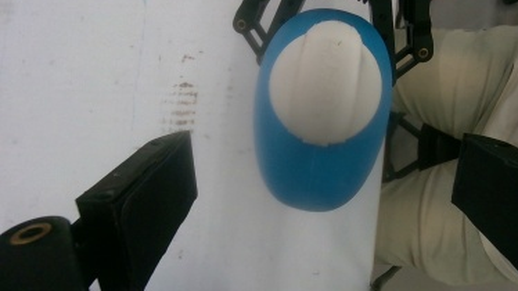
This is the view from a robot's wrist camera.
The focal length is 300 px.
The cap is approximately 3.6 centimetres in width.
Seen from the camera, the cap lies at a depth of 9.1 centimetres.
